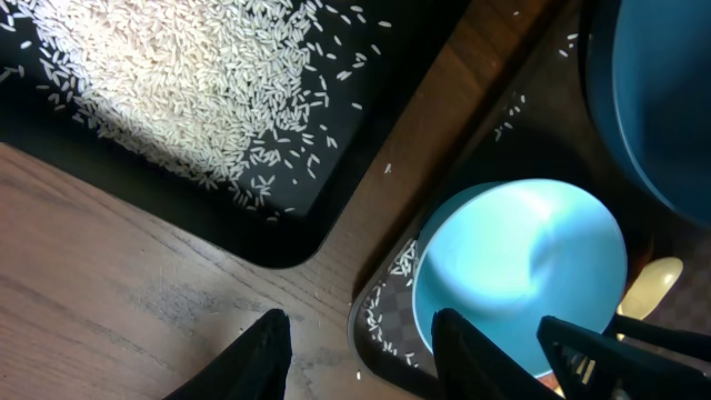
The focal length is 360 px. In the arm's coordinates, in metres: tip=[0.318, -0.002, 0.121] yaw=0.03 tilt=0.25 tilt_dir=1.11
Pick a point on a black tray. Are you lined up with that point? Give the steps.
Black tray: at (40, 131)
Spot straight below the gripper: (335, 226)
Gap right in the picture ≈ -0.146 m
Gap up in the picture ≈ 0.045 m
Picture right, in the arm's axes = (cos(yaw), sin(yaw)) = (cos(0.03), sin(0.03)) = (1.000, 0.030)
Picture up, in the arm's axes = (-sin(yaw), cos(yaw)) = (-0.030, 1.000)
Move = gap right × picture right + gap up × picture up = -0.146 × (1.000, 0.030) + 0.045 × (-0.030, 1.000) = (-0.147, 0.041) m
Target = tip + move = (0.318, -0.002) + (-0.147, 0.041) = (0.171, 0.039) m
Distance to move = √((-0.147)² + 0.041²) = 0.153 m
Lined up (within 0.02 m)? 0.153 ≥ 0.02, so no
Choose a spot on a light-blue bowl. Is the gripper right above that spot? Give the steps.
Light-blue bowl: at (522, 243)
Spot straight below the gripper: (335, 226)
Gap right in the picture ≈ 0.123 m
Gap up in the picture ≈ -0.026 m
Picture right, in the arm's axes = (cos(yaw), sin(yaw)) = (cos(0.03), sin(0.03)) = (1.000, 0.030)
Picture up, in the arm's axes = (-sin(yaw), cos(yaw)) = (-0.030, 1.000)
Move = gap right × picture right + gap up × picture up = 0.123 × (1.000, 0.030) + (-0.026) × (-0.030, 1.000) = (0.124, -0.022) m
Target = tip + move = (0.318, -0.002) + (0.124, -0.022) = (0.442, -0.024) m
Distance to move = √(0.124² + (-0.022)²) = 0.126 m
Lined up (within 0.02 m)? 0.126 ≥ 0.02, so no
